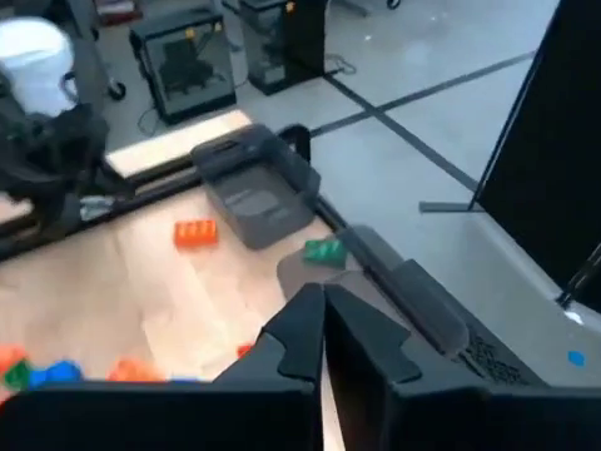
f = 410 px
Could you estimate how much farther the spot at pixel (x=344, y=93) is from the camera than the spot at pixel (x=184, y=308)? 1.98 m
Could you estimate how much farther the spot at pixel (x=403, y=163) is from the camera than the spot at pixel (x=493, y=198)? 0.35 m
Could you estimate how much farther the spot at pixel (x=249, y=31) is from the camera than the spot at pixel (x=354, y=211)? 0.56 m
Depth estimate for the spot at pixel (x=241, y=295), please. 0.55 m
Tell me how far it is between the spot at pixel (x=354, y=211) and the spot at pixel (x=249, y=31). 1.33 m
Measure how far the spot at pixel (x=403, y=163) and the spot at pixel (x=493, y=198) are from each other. 0.49 m
